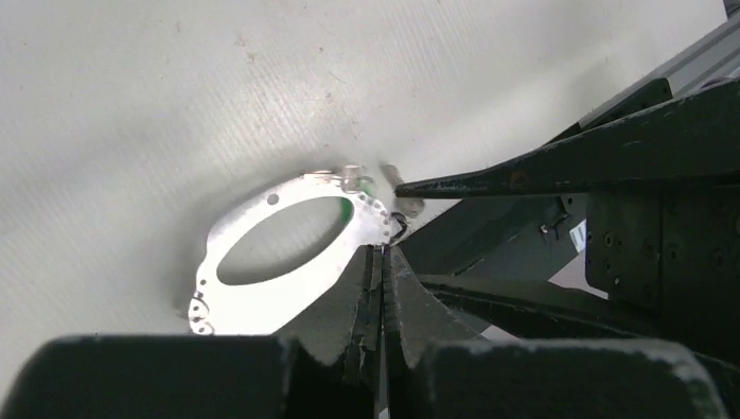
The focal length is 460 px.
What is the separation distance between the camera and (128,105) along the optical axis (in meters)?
0.320

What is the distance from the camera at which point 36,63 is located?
11.75 inches

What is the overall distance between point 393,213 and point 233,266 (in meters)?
0.137

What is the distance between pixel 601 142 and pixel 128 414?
0.418 feet

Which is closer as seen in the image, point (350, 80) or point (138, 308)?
point (138, 308)

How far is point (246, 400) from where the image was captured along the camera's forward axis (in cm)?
3.2

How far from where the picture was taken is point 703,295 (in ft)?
0.378

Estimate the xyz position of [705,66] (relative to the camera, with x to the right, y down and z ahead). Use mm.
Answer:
(408, -174, 533)

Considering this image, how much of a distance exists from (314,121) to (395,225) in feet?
0.368

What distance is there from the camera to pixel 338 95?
1.219ft

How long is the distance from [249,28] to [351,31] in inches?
3.15

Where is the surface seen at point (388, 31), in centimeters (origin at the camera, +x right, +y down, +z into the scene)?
(1.6, -14.9, 38.1)

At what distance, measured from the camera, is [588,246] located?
17.9 centimetres

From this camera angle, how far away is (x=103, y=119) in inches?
12.40

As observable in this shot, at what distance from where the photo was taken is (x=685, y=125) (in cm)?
10.3

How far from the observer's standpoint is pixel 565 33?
449 millimetres

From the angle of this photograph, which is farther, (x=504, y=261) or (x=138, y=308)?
(x=504, y=261)

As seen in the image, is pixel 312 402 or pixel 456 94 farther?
pixel 456 94

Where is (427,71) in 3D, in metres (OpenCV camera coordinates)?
(0.051, -0.120, 0.398)

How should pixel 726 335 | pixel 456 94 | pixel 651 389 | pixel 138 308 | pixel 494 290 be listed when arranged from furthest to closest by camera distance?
pixel 456 94 > pixel 138 308 > pixel 494 290 > pixel 726 335 > pixel 651 389

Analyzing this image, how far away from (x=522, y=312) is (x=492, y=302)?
11 millimetres

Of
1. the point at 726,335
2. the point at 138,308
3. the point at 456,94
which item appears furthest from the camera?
the point at 456,94

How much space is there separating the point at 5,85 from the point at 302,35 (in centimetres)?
19.6
